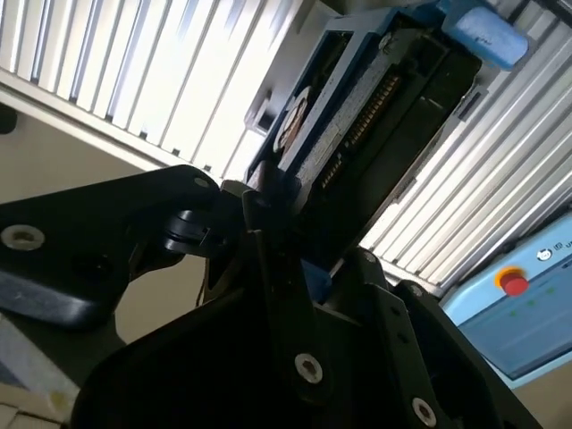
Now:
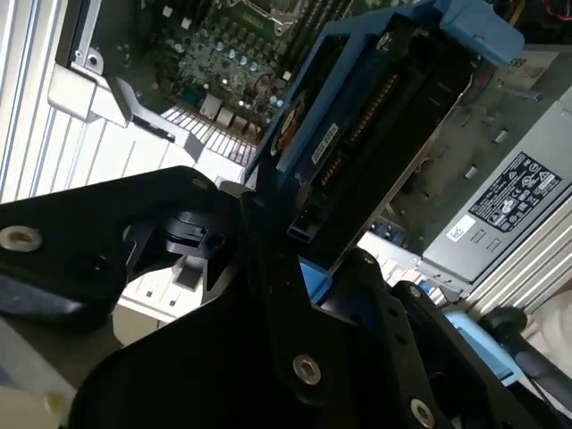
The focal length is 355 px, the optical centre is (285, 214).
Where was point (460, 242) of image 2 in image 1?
out of view
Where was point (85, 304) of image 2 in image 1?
on the gripper
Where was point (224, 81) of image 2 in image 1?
out of view
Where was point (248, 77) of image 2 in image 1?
out of view
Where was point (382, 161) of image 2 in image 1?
moved
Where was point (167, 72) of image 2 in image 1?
out of view
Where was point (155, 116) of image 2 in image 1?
out of view
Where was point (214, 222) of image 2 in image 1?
on the gripper
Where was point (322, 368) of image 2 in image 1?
on the gripper
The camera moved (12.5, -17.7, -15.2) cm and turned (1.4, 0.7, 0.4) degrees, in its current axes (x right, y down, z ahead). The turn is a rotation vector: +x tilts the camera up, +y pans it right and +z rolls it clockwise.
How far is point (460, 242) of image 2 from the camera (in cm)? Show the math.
Match in image 1: out of view, so can't triangulate
Estimated depth ≈ 32.6 cm
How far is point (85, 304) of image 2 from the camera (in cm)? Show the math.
Match in image 1: it moves with the camera, so can't triangulate
Estimated depth ≈ 6.1 cm
